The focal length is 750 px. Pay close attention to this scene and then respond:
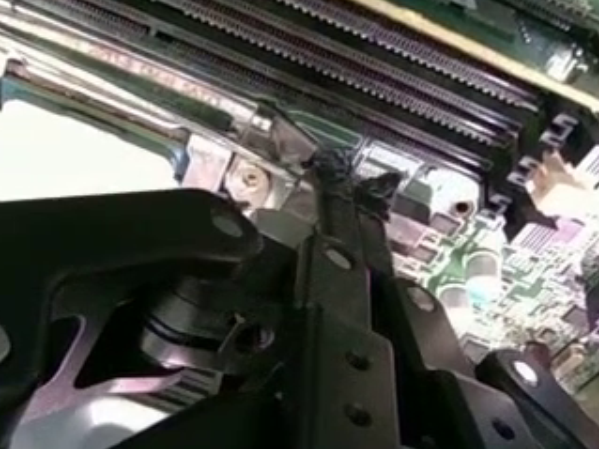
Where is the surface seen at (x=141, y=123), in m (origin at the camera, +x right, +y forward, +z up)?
(-0.033, 0.155, 0.021)

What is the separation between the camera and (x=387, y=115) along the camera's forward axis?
0.480ft

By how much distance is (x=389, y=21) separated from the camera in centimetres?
13.4

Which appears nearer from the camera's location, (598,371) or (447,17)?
(447,17)

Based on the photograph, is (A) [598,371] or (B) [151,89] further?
(A) [598,371]

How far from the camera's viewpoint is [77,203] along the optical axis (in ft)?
0.33

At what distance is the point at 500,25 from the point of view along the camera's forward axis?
11.3 centimetres

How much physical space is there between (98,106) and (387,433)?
101 millimetres

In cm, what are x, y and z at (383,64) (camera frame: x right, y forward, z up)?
(1.5, 13.8, 2.9)

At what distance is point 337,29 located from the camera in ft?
0.45

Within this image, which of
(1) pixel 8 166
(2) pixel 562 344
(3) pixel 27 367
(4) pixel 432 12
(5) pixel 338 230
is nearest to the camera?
(3) pixel 27 367

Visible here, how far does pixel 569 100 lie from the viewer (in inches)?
5.13

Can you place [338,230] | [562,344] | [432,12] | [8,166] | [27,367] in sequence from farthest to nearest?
1. [562,344]
2. [8,166]
3. [338,230]
4. [432,12]
5. [27,367]

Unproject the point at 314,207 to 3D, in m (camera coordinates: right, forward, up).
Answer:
(0.003, 0.143, 0.003)

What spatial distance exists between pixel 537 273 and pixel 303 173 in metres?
0.06

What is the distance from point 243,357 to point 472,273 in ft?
0.25

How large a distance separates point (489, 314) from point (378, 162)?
5.3 cm

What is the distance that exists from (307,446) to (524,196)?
8.6 centimetres

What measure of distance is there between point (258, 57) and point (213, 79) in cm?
1.1

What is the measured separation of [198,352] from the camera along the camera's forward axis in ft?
0.36

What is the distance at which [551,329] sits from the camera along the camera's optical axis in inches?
7.24

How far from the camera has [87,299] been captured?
93 mm

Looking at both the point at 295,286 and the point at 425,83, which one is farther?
the point at 425,83
